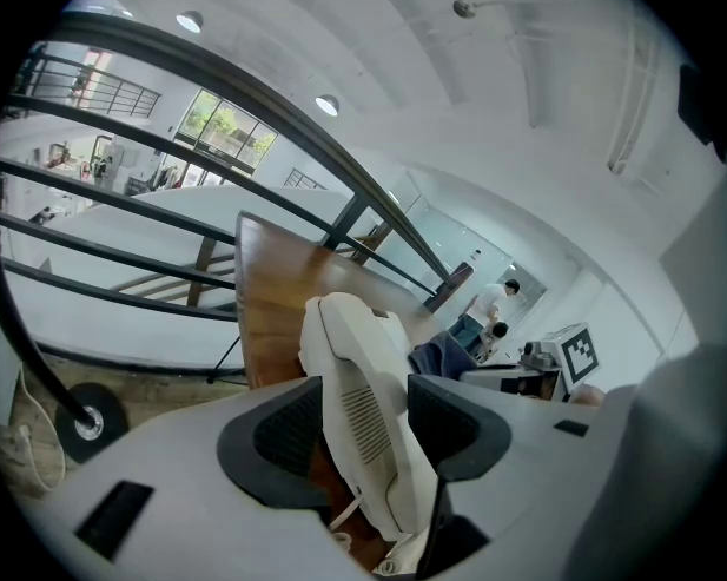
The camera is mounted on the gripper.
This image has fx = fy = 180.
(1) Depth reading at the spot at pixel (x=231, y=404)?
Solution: 6.4 cm.
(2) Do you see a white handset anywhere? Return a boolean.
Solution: True
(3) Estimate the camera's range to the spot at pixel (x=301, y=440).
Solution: 8.0 cm.
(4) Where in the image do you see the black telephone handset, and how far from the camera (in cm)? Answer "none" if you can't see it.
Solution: none
